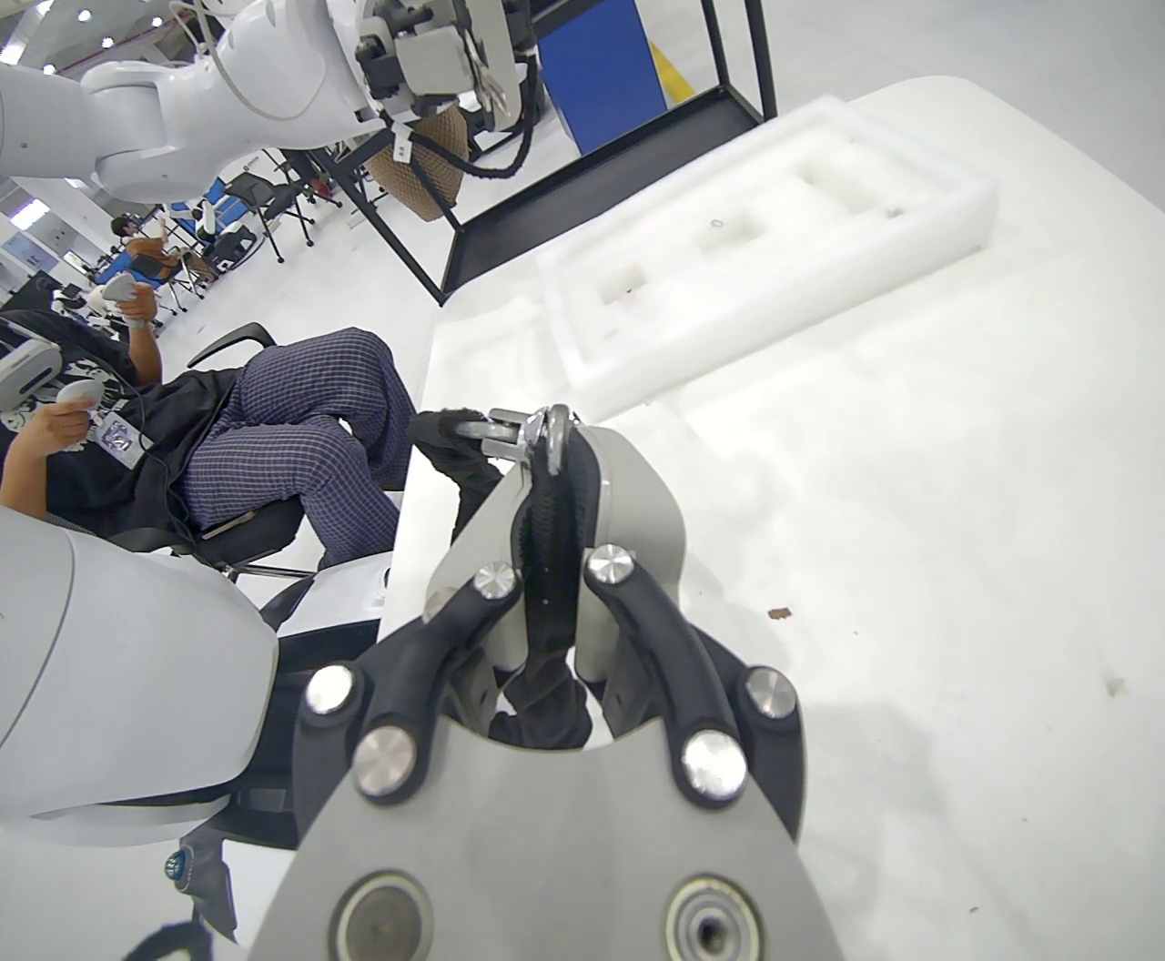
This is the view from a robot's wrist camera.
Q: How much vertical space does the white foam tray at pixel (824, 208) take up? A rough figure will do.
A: ~52 mm
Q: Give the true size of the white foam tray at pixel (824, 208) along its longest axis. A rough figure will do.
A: ~296 mm
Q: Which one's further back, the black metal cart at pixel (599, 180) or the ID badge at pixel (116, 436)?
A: the black metal cart
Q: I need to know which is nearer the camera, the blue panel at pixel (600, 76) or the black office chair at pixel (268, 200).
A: the blue panel
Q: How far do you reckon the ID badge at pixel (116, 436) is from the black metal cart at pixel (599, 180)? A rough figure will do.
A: ~1082 mm
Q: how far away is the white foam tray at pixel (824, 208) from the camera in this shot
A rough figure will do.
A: ~296 mm
